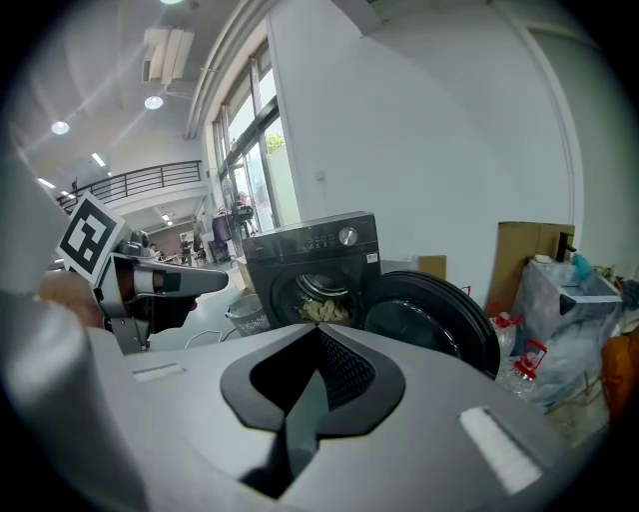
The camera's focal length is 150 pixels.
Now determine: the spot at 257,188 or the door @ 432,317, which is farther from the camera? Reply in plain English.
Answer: Looks like the spot at 257,188.
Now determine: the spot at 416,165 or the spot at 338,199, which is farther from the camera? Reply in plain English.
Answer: Looks like the spot at 338,199.
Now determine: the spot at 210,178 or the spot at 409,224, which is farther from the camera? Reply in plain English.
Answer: Looks like the spot at 210,178.
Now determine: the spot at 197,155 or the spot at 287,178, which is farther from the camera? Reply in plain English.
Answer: Looks like the spot at 197,155.
